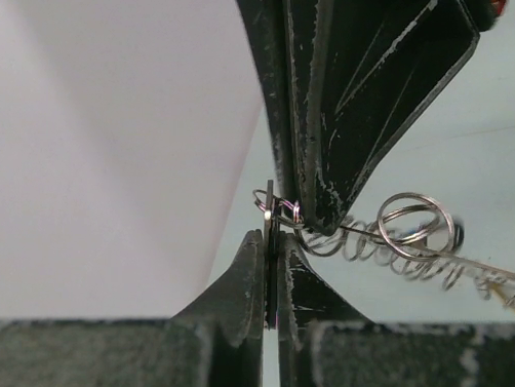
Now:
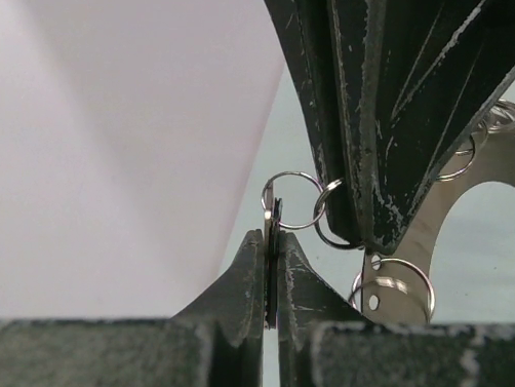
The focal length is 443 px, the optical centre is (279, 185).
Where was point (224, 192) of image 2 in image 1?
[217, 187]
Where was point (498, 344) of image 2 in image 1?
on the gripper
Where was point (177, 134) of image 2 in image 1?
[169, 129]
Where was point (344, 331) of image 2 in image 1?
on the gripper
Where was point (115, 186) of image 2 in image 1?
[106, 182]
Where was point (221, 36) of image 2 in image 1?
[211, 29]
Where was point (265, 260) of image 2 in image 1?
on the gripper
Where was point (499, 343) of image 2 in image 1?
on the gripper
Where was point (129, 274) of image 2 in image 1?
[123, 271]
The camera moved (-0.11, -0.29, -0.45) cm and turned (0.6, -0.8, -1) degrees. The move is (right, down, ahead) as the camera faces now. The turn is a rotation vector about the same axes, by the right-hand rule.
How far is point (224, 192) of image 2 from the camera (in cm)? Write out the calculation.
Same point in image 1: (217, 187)
Lens distortion: small
Corrected for the turn = (217, 187) rotated by (-0.6, 0.8, 1) degrees = (223, 191)
Shift in x = 223 − 224 = -1 px, too small to triangulate
Depth by eye ≈ 79.0 cm
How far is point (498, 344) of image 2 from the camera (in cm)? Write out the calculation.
Same point in image 1: it moves with the camera, so can't triangulate
Depth by eye ≈ 3.4 cm
